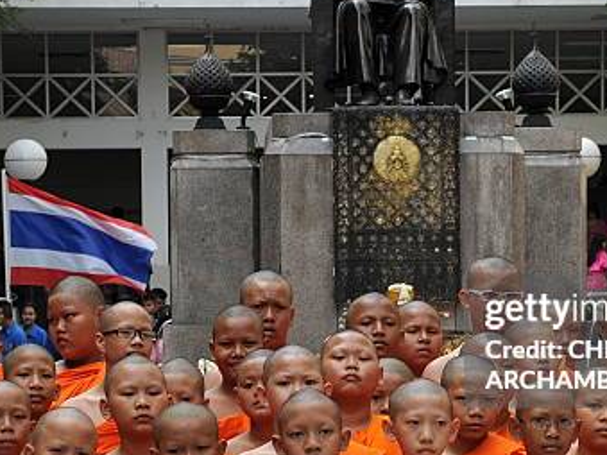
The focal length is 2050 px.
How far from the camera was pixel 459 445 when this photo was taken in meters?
7.13

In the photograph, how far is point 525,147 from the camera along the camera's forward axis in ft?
45.9

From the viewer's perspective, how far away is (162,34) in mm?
27858

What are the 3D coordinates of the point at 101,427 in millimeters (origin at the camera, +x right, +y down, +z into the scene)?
(-809, 799, 8242)

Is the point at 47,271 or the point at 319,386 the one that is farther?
the point at 47,271

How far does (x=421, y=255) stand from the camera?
43.6ft

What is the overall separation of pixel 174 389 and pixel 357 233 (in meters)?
5.91

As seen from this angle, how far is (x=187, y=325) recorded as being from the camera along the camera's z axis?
44.7 ft

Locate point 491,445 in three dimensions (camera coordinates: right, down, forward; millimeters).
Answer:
(651, 754, 7100)

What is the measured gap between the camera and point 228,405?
27.3 feet

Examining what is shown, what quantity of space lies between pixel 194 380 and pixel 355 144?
589 cm

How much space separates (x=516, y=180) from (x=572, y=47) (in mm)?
14983

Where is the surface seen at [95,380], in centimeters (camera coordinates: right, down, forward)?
(-89, 66, 884)

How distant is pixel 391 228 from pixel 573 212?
55.8 inches

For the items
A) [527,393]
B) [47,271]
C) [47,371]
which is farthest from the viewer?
[47,271]

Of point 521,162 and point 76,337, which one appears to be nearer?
point 76,337

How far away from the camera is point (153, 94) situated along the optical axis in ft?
91.1

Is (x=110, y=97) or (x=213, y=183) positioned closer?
(x=213, y=183)

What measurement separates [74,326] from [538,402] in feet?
10.00

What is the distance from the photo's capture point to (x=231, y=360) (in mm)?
8343

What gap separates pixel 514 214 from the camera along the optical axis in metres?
13.4

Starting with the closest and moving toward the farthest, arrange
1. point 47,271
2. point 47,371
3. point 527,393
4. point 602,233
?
point 527,393
point 47,371
point 47,271
point 602,233

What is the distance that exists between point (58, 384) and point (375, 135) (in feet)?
16.3
